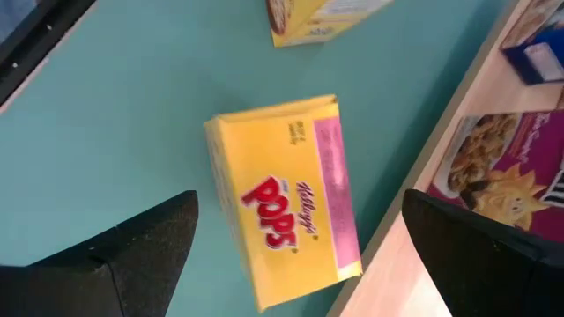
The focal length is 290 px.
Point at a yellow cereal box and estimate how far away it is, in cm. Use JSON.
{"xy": [277, 149], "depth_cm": 8.8}
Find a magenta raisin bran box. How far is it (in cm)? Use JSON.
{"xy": [500, 176], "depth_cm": 16.6}
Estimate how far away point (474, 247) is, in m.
0.073
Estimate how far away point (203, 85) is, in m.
0.188
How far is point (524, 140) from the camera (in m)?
0.163
